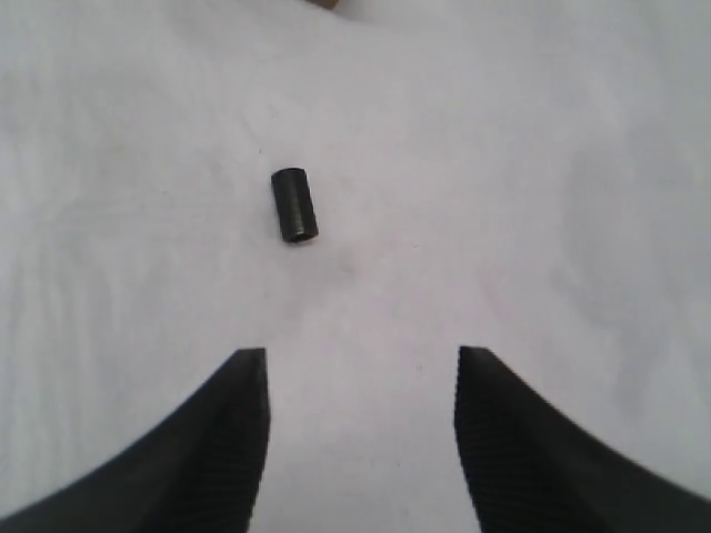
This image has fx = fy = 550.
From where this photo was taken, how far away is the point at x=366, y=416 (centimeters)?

It's 25.4 cm away.

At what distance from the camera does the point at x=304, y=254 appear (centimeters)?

26.0 cm or so.

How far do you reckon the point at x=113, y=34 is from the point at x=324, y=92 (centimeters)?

Approximately 10.1 cm.

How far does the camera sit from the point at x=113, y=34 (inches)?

9.6 in, roughly.

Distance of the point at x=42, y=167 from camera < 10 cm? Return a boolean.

False

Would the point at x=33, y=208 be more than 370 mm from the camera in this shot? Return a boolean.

False

